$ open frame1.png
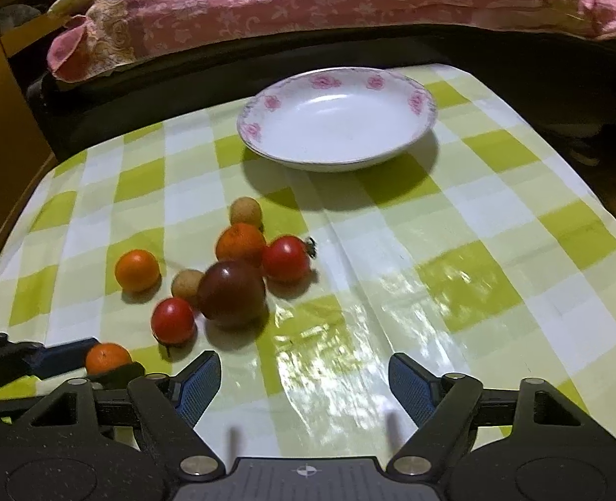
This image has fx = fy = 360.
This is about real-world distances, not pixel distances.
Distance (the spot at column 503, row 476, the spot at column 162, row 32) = 47.6 cm
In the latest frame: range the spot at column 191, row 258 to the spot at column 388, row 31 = 35.1 cm
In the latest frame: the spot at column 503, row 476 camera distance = 4.6 cm
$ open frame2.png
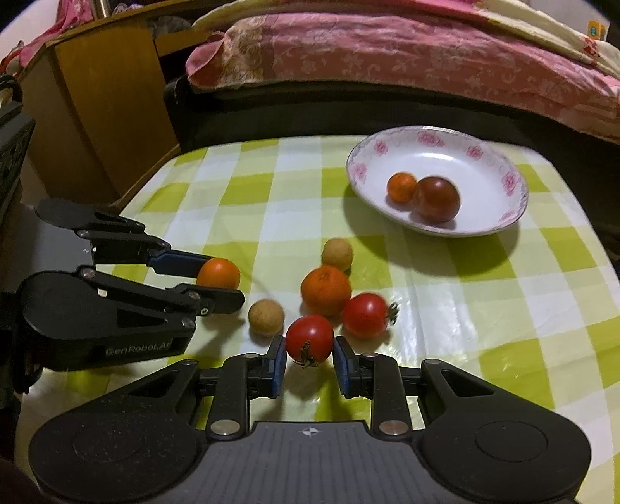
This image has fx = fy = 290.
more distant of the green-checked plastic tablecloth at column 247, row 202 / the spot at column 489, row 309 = the green-checked plastic tablecloth at column 247, row 202
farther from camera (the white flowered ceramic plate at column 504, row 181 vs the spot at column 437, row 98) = the spot at column 437, row 98
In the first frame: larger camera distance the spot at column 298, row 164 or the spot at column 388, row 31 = the spot at column 388, row 31
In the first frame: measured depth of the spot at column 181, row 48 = 37.1 cm
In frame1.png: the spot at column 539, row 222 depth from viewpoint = 23.0 cm
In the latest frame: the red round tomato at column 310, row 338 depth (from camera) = 13.6 cm
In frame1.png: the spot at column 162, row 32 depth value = 35.2 cm
